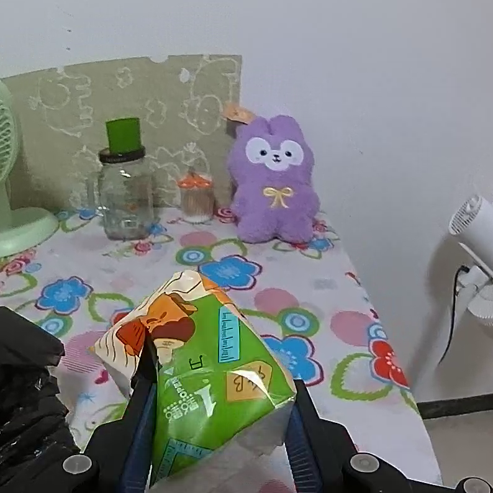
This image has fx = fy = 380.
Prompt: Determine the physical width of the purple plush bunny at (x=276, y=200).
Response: 120 millimetres.

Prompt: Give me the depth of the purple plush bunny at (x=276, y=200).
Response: 557 millimetres.

